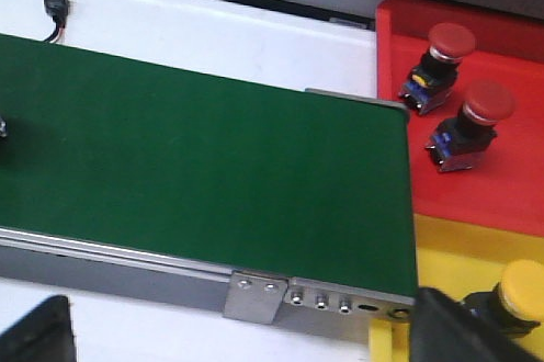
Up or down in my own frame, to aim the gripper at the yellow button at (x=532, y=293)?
It's down in the gripper's frame.

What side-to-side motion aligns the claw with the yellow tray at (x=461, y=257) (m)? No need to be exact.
Approximately 0.16m to the right.

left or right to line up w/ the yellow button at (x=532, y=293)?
Right, no doubt.

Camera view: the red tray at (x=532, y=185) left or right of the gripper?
I'm going with right.

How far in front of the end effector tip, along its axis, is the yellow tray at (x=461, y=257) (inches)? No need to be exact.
Approx. 10in.

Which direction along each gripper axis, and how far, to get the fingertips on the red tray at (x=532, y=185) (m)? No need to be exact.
It's 0.24m to the right, 0.09m down and 0.33m forward in the gripper's frame.

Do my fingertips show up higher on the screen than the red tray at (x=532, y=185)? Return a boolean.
False.

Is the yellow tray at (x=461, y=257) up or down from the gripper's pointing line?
Move the gripper down.

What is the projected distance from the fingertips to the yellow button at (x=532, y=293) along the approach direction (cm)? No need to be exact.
Close to 17cm.

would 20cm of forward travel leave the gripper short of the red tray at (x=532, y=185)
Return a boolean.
true

